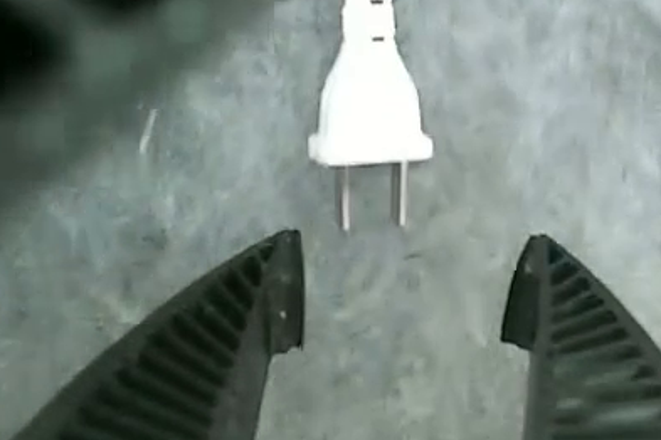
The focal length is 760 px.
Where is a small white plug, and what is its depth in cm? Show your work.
Pixel: (372, 115)
Opposite edges: (319, 109), (414, 86)
Apparent size = √((414 - 319)² + (109 - 86)²) = 98 px
Actual size ≈ 2.0 cm
Distance from the camera = focal length · actual size / apparent size = 760 · 2.0 / 98 = 15.5 cm
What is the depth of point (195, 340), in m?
0.104
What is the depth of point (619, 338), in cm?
10.6
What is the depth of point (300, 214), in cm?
15.9
